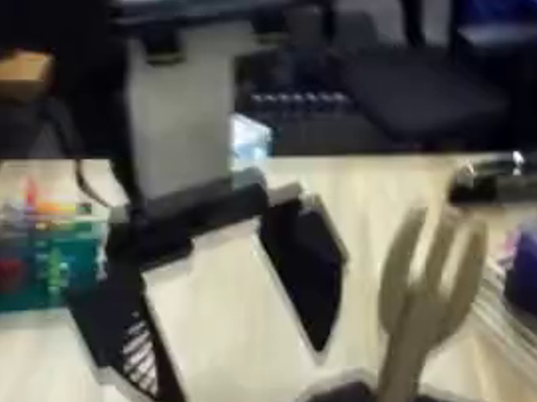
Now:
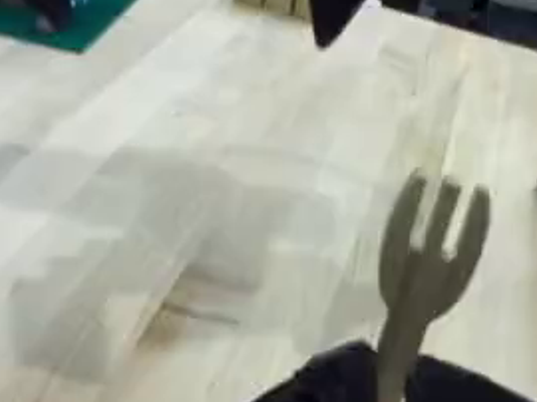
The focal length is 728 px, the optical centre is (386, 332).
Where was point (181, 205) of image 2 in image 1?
out of view
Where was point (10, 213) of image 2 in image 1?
out of view
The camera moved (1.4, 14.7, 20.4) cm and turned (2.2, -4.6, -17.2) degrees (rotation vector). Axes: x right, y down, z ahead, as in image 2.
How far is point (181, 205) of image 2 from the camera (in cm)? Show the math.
Same point in image 1: out of view, so can't triangulate
Estimated depth ≈ 47.9 cm
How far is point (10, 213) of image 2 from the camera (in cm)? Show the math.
Same point in image 1: out of view, so can't triangulate
Estimated depth ≈ 43.7 cm
